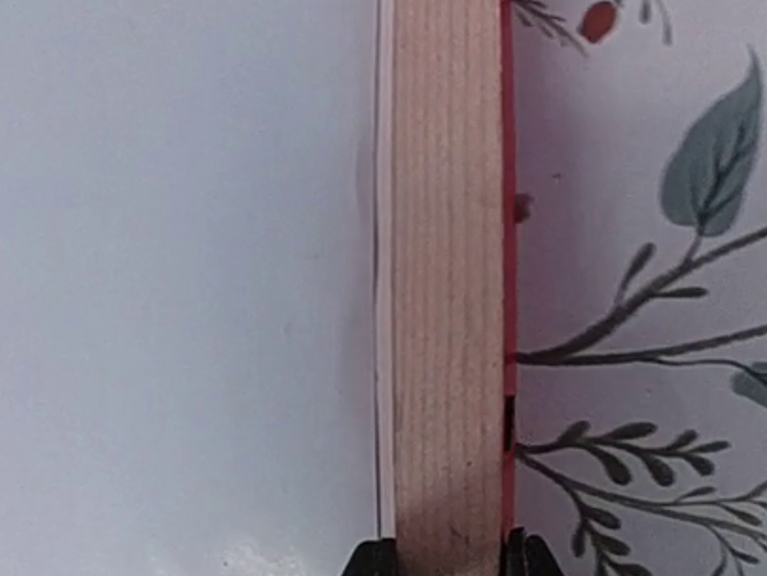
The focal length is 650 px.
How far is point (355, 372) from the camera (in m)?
0.109
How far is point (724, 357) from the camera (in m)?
0.099
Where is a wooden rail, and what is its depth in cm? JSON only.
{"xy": [442, 163], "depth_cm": 8.7}
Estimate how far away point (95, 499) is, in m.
0.121
